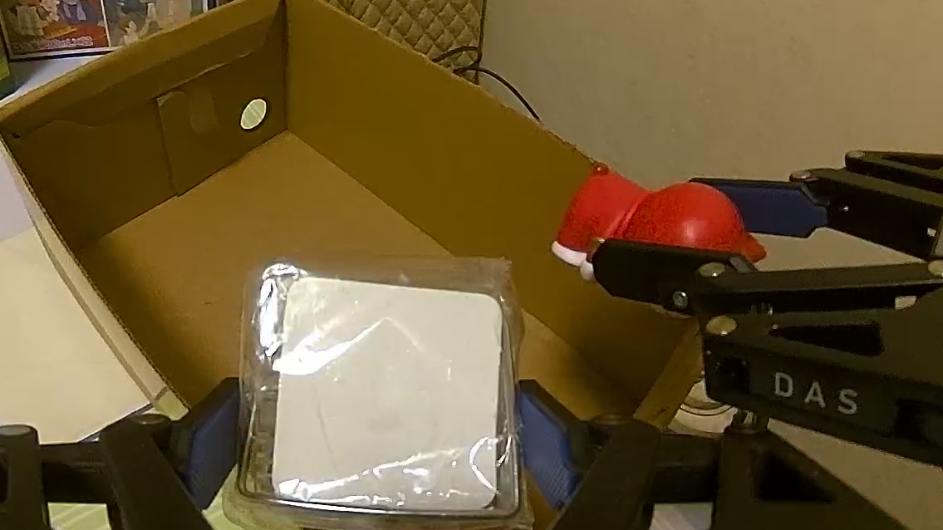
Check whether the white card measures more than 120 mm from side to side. nope
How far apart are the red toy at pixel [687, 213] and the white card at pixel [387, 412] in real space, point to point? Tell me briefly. That's roughly 95 mm.
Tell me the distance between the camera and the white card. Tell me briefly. I'd say 132 mm.
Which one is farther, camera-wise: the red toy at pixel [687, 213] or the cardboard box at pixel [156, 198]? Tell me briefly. That would be the cardboard box.
